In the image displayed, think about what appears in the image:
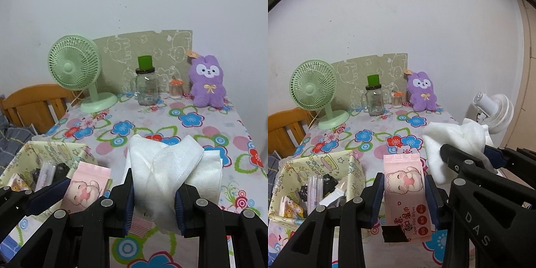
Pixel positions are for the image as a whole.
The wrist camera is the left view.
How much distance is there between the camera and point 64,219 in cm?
6.7

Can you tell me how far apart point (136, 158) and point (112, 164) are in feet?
0.892

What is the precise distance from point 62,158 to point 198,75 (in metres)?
0.519

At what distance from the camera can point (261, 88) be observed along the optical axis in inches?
21.01

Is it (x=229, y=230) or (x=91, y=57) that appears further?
(x=91, y=57)

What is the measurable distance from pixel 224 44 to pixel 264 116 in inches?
17.43

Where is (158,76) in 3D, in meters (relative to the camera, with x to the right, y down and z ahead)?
(0.105, -0.257, 0.659)

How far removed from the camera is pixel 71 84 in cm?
52.9

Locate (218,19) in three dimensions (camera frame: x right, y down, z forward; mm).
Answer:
(321, -468, 429)

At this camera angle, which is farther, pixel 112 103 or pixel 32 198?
pixel 112 103

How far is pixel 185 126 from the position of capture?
0.449 m

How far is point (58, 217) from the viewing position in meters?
0.068

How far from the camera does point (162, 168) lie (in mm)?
100

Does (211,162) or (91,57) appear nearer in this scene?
(211,162)

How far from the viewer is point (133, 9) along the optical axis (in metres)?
0.496

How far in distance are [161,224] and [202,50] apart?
65.4 centimetres

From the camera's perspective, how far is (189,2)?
0.421 m
